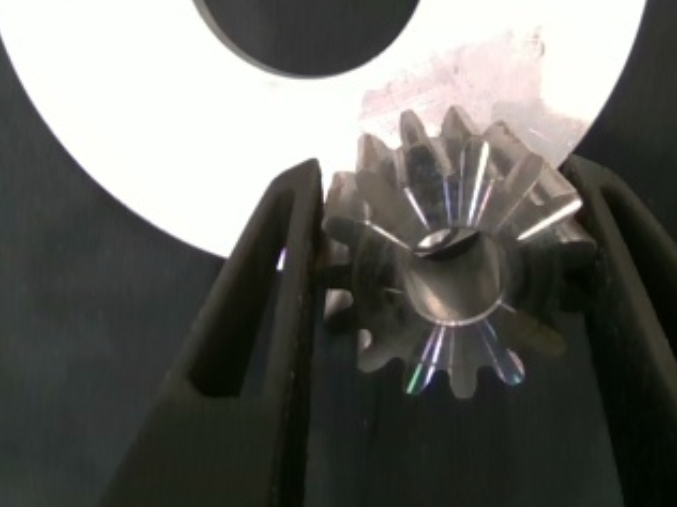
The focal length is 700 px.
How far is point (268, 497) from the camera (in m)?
0.067
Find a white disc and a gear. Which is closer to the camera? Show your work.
White disc: pixel (174, 118), depth ≈ 14.7 cm
Gear: pixel (455, 206), depth ≈ 10.3 cm
Comparison: 10.3 < 14.7
Closer: gear
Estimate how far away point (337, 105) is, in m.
0.141
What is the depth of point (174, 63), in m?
0.143
